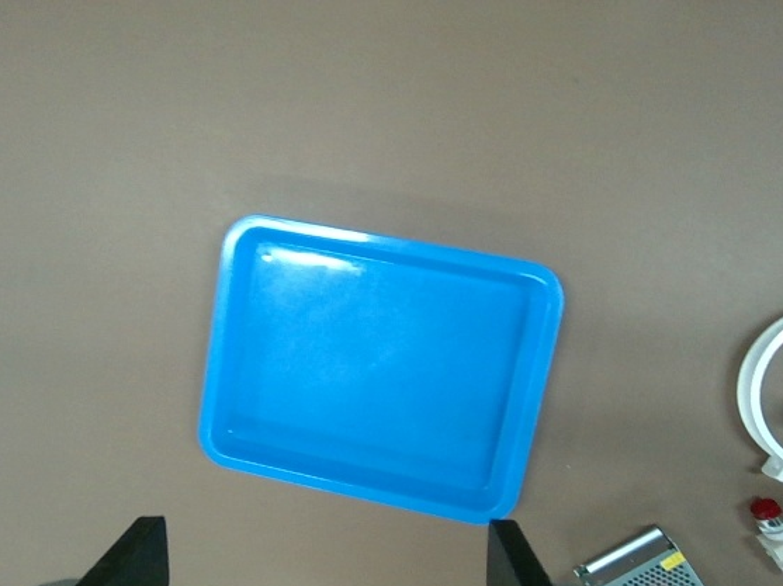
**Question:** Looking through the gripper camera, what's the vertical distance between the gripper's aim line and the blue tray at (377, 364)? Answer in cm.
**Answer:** 0.5 up

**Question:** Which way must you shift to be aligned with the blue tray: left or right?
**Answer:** right

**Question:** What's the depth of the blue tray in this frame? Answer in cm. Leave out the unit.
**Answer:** 56.5

